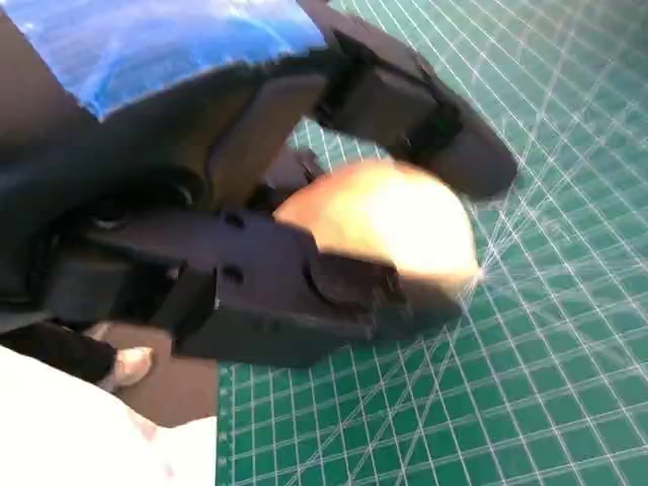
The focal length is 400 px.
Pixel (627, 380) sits 11 centimetres from the camera.
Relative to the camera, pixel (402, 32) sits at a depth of 28 centimetres.
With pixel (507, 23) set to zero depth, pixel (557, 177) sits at -7 centimetres.
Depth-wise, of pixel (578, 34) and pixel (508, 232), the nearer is pixel (508, 232).
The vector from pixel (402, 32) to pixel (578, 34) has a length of 12 centimetres.
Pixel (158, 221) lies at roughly 7 centimetres from the camera.
